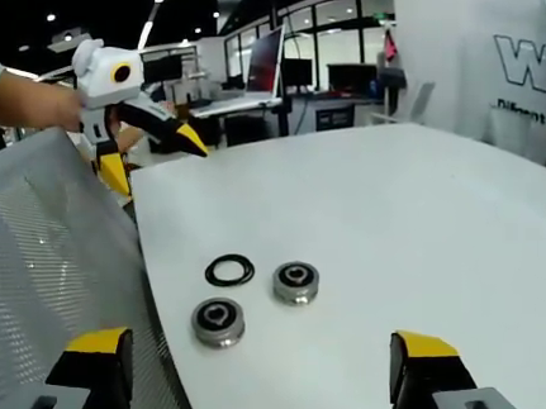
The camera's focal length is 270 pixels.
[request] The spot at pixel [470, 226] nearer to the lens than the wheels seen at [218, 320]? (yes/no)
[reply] No.
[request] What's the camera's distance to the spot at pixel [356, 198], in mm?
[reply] It's roughly 403 millimeters from the lens.
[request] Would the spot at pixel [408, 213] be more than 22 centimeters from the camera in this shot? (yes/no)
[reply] Yes.
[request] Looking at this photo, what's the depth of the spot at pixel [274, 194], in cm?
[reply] The depth is 42.3 centimeters.
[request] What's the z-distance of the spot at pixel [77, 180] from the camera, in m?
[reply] 0.280 meters from the camera.
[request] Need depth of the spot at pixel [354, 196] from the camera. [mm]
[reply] Estimated at 406 millimeters.
